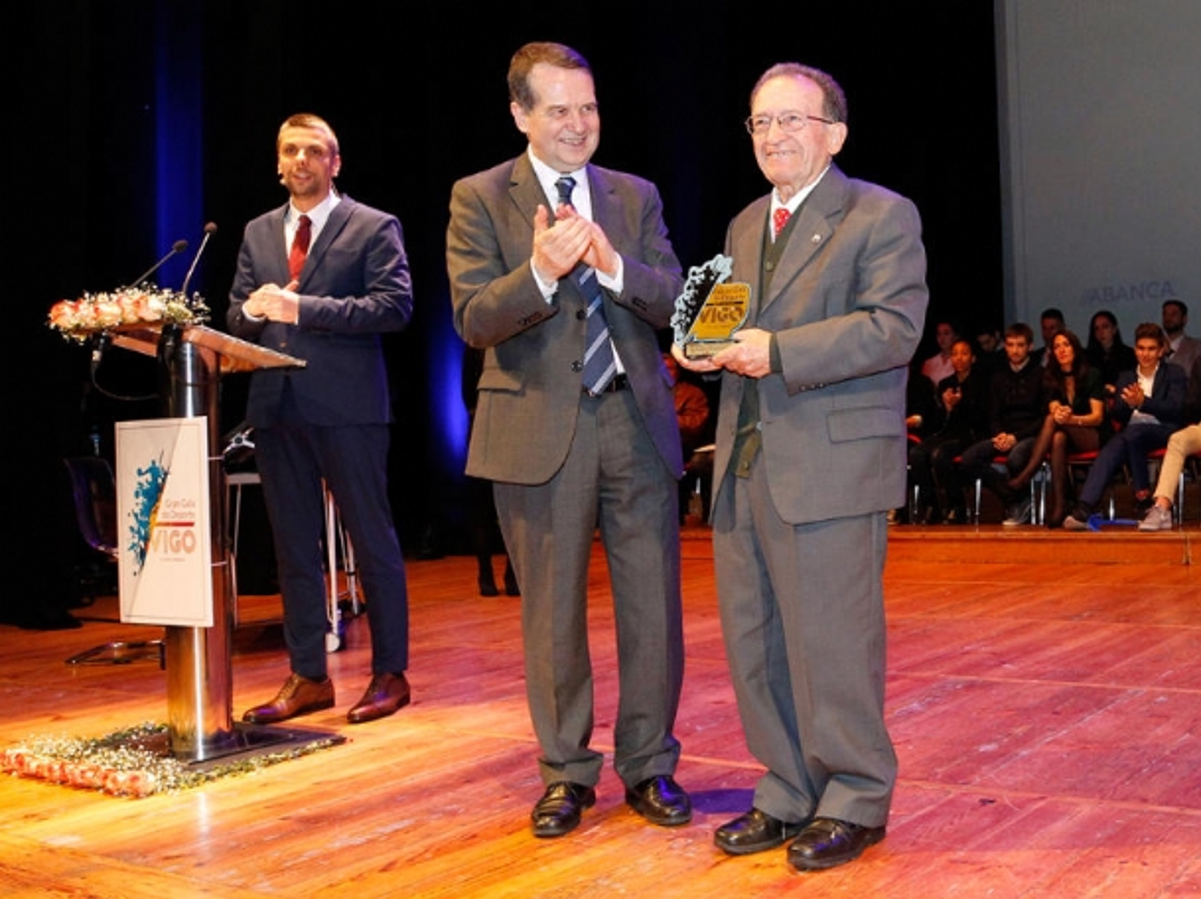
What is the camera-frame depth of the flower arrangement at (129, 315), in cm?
318.9
